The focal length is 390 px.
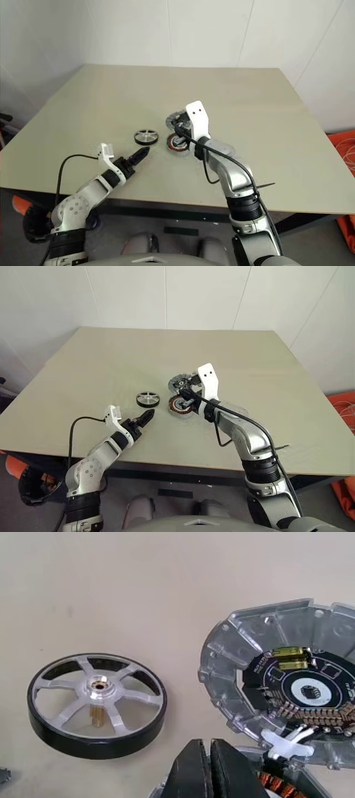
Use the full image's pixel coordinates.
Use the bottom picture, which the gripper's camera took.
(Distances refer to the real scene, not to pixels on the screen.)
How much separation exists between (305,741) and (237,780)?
0.333 feet

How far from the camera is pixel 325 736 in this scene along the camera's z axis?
165 mm

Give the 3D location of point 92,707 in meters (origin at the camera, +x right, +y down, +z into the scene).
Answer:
(-0.049, 0.024, 0.218)

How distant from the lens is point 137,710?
9.42 inches

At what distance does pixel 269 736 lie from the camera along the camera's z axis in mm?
175

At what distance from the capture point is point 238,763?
0.273ft

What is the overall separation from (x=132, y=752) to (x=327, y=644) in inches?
4.77

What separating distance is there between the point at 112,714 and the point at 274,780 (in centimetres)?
9.1

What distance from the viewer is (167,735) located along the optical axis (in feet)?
0.757

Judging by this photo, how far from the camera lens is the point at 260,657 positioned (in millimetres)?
154

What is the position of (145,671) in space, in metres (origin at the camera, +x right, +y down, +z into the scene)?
(-0.021, 0.005, 0.248)

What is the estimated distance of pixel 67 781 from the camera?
21.2 cm

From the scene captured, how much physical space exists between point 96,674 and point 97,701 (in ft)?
0.076

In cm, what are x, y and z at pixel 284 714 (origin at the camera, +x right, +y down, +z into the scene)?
(4.7, 2.2, 16.8)

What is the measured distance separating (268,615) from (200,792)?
0.261 ft

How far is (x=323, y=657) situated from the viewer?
13.9cm

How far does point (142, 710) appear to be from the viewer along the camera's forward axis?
0.784 feet
